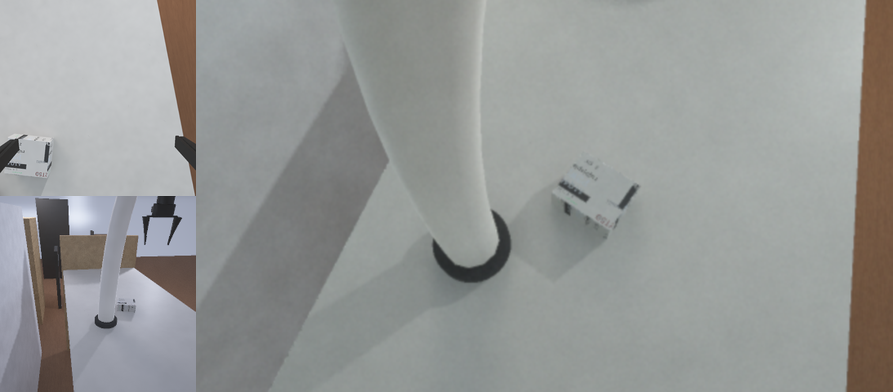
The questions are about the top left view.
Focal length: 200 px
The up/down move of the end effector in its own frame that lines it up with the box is 5.0 inches down.
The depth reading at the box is 14.8 inches.
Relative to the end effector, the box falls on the left.
